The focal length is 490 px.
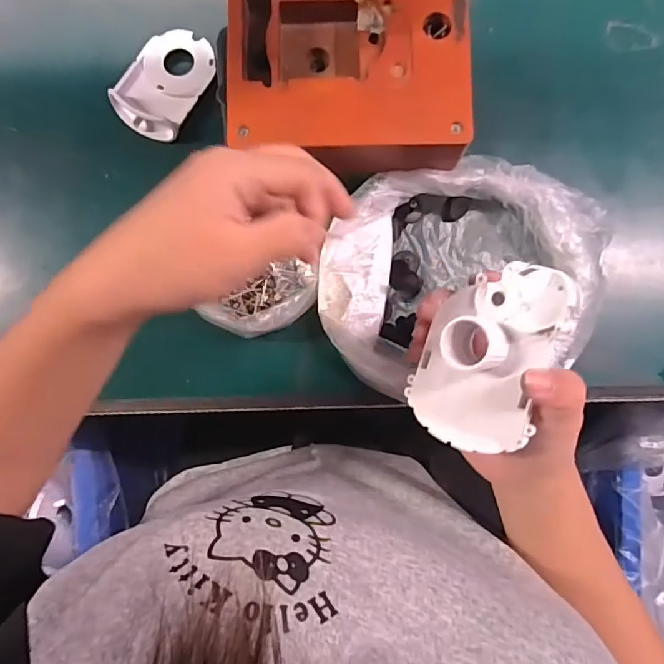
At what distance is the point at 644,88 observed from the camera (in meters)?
0.374

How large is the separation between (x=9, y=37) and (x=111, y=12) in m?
0.078

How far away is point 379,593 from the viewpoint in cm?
24.6

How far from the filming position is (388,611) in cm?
24.0

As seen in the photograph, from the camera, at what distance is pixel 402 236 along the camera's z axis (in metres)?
0.368

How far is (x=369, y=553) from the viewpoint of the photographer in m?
0.262

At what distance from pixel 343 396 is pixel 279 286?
0.304 feet

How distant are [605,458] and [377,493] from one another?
1.010 feet

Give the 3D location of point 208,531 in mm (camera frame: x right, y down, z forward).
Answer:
(-61, 98, 242)

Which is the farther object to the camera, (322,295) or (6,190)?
(6,190)

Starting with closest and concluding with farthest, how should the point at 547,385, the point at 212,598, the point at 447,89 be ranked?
1. the point at 212,598
2. the point at 547,385
3. the point at 447,89

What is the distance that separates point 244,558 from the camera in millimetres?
232

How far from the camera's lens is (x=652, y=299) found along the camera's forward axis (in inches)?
14.32

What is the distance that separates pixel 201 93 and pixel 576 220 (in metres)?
0.287

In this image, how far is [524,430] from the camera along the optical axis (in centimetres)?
25.1

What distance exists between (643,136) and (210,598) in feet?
1.381

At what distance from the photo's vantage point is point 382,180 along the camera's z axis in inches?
13.36

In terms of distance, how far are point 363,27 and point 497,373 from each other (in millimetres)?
236

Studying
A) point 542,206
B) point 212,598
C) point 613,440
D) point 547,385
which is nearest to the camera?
point 212,598

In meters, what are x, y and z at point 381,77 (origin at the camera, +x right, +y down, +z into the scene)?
(0.031, -0.159, 0.308)

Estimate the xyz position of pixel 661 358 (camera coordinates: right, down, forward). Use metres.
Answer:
(0.240, 0.019, 0.359)

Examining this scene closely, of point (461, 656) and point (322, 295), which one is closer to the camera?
point (461, 656)

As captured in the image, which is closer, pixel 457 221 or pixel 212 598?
pixel 212 598
